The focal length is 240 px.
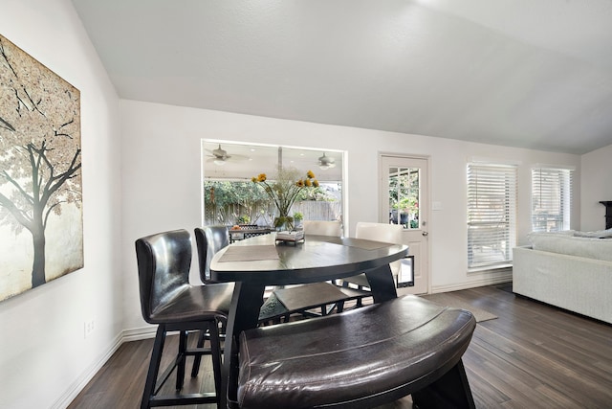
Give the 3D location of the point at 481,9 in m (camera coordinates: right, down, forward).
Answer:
(1.36, -1.51, 1.89)

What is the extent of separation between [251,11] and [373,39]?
1005 mm

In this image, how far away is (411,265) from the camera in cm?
344

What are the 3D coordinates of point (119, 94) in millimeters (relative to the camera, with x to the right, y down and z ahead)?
(-1755, -1032, 2287)

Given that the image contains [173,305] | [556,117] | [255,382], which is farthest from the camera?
[556,117]

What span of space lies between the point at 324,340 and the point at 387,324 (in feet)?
0.88

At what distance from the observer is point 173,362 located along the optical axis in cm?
150

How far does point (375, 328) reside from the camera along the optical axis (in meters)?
0.92

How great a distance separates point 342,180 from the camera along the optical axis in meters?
3.24

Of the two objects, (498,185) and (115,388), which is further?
(498,185)

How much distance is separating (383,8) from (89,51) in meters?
2.26

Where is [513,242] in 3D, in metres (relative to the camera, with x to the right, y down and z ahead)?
(3.56, 0.65, 4.17)

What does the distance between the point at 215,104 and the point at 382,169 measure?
7.36 feet

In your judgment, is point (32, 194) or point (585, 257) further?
point (585, 257)

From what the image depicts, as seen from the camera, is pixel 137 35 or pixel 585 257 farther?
pixel 585 257

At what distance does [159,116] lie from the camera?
2436 mm

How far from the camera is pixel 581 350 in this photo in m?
2.11

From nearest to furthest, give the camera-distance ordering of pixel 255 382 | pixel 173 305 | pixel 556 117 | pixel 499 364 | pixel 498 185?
pixel 255 382 < pixel 173 305 < pixel 499 364 < pixel 556 117 < pixel 498 185

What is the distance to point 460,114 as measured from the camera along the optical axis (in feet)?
10.3

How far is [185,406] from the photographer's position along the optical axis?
156cm

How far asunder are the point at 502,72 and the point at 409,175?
58.6 inches

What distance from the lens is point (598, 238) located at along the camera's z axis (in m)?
3.24

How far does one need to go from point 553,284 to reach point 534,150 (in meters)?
2.50
